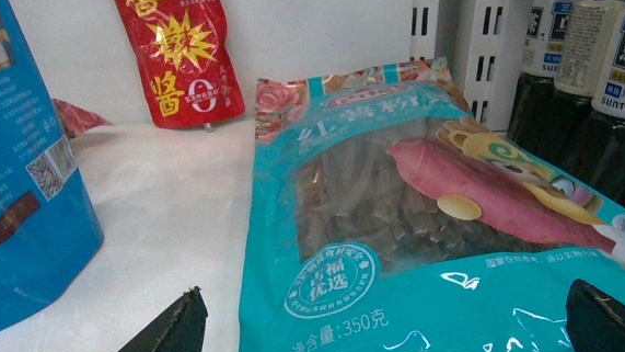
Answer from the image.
Query: Work out how far left or right the blue bag at (27, 189) is from the claw. In inches, please. Roughly is fine. Return JSON. Positive means left.
Result: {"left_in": 6}
Query: In this image, is the red pouch at (175, 41) less than 30 inches from the tips of the fingers? Return JSON.
Result: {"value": true}
Query: How far must the jaws travel forward to reach the level of the blue bag at (27, 189)? In inches, please. Roughly is fine. Return JSON.
Result: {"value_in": 4}
